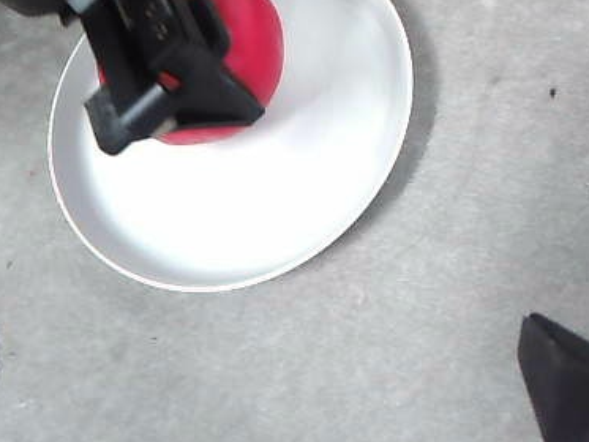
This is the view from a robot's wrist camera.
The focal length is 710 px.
Work out how far the plate at (261, 202) is from the camera's viewpoint.

33.2 centimeters from the camera.

Give me the depth of the tomato at (242, 29).

It's 29.5 centimeters away.

Is the spot at pixel (109, 401) nearer the camera than the spot at pixel (16, 122), or is it the reverse?

It's the spot at pixel (109, 401).

